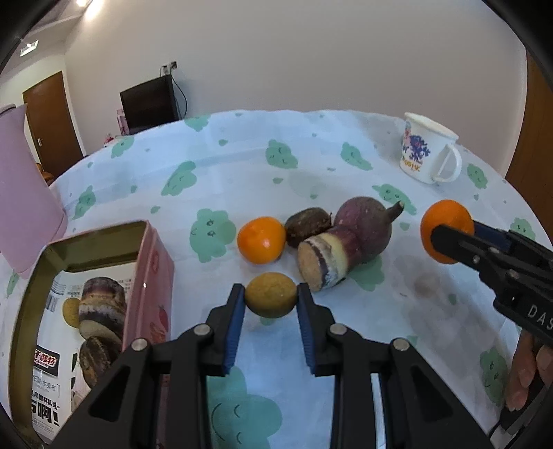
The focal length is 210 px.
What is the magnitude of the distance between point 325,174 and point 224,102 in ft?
4.498

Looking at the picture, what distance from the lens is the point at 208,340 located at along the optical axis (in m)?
0.072

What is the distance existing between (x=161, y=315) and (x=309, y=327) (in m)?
0.097

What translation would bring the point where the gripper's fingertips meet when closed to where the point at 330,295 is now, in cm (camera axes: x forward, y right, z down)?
(1.4, 4.4, 0.8)

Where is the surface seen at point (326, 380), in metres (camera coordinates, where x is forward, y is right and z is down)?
(0.102, 0.033, 0.086)

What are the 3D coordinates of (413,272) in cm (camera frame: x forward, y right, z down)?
(15.3, 12.5, 3.2)

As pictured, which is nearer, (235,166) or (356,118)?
(235,166)

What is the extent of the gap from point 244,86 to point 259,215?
1.342 m

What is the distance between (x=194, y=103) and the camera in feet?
4.361

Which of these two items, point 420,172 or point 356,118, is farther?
point 356,118

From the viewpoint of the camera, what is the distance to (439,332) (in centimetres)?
11.1

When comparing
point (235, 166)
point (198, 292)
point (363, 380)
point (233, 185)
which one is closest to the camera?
point (363, 380)

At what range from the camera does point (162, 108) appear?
1298 mm

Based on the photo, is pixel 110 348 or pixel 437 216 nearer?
pixel 110 348

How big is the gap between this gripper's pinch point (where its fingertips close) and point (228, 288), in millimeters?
37

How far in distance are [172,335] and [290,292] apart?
0.293 ft

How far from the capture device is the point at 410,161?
0.879 ft

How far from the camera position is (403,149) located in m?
0.277

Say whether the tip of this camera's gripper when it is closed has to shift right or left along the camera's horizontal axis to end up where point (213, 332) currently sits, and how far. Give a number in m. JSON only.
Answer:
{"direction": "left", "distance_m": 0.023}

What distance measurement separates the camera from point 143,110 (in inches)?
53.53

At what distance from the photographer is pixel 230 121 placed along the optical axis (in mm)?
287

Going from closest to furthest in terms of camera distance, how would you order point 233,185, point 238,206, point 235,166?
point 238,206 → point 233,185 → point 235,166

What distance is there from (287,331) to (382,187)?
0.219m

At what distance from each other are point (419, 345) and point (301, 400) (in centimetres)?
9.1

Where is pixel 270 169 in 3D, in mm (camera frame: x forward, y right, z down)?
(271, -1, -89)

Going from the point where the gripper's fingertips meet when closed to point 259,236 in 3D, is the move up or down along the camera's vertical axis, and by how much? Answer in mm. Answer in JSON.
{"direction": "up", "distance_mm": 34}

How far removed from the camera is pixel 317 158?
0.302 m
